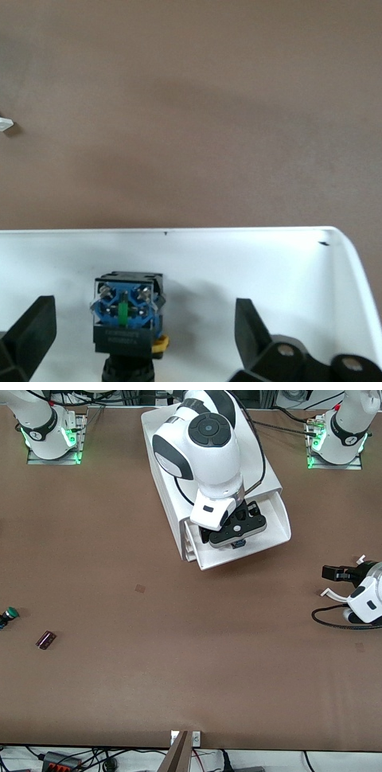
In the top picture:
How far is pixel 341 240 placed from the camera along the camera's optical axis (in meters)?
0.17

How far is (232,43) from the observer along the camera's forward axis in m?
0.40

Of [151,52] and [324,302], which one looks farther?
[151,52]

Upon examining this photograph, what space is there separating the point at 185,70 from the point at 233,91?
0.230ft

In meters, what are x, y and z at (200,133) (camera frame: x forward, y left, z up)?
(0.402, -0.012, 0.075)

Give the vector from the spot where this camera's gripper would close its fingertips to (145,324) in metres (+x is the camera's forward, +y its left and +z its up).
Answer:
(0.005, 0.002, -0.013)

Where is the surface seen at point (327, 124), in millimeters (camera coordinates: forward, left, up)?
(387, -166, 81)

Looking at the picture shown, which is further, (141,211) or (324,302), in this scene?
(141,211)

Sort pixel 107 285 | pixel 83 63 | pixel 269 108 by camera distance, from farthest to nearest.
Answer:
pixel 83 63
pixel 269 108
pixel 107 285

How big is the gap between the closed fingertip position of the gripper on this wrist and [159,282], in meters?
0.02

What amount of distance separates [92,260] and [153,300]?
0.05m

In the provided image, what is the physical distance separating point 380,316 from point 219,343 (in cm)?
28.0

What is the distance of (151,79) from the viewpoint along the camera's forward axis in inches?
16.18

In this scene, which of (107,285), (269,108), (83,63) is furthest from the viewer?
(83,63)

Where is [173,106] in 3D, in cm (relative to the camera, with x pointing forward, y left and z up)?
(40.6, 2.4, 11.2)

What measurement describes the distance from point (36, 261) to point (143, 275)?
0.08 metres

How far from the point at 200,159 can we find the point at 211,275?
0.760 feet

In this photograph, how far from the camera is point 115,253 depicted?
0.20 meters

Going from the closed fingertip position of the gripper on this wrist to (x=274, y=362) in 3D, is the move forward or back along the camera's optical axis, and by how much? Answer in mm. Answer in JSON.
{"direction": "back", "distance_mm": 61}

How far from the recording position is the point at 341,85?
387mm

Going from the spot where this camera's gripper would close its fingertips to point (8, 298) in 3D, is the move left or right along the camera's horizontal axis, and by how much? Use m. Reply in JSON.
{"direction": "left", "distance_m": 0.107}

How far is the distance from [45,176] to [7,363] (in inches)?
14.42

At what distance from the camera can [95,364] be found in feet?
0.66

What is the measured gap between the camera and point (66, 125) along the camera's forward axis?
421 millimetres

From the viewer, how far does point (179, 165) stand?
15.87 inches

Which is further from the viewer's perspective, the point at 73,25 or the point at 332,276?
the point at 73,25

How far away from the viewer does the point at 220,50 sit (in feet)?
1.32
